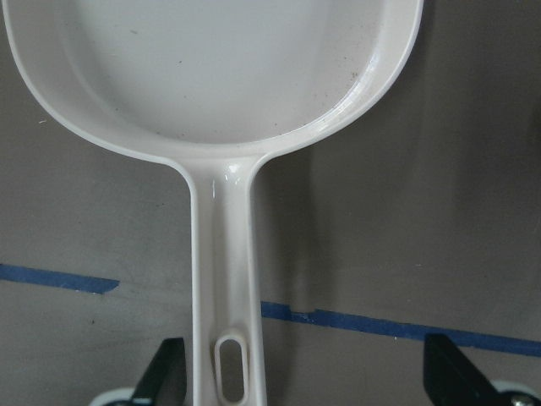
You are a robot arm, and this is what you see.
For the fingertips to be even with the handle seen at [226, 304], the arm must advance 0.020 m.
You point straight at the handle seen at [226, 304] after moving 0.033 m to the left and 0.010 m up.
